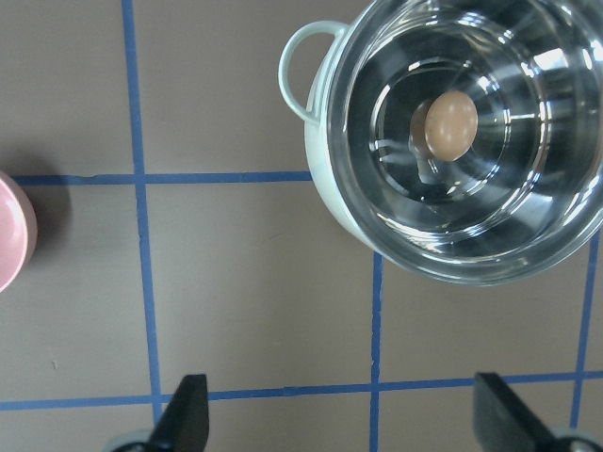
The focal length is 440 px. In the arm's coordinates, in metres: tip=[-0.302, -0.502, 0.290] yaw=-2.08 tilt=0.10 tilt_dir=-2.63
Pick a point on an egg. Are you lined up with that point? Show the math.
Egg: at (450, 120)
Where the gripper would land: (292, 238)
Error right in the picture ≈ 0.132 m
Error up in the picture ≈ 0.113 m
Picture right, in the arm's axes = (cos(yaw), sin(yaw)) = (cos(-2.08), sin(-2.08)) = (-0.487, -0.873)
Picture up, in the arm's axes = (-sin(yaw), cos(yaw)) = (0.873, -0.487)
Move = error right × picture right + error up × picture up = 0.132 × (-0.487, -0.873) + 0.113 × (0.873, -0.487) = (0.034, -0.170) m
Goal = tip + move = (-0.302, -0.502) + (0.034, -0.170) = (-0.268, -0.672) m
Distance to move = √(0.034² + (-0.170)²) = 0.173 m
Lined up (within 0.02 m)? 0.173 ≥ 0.02, so no
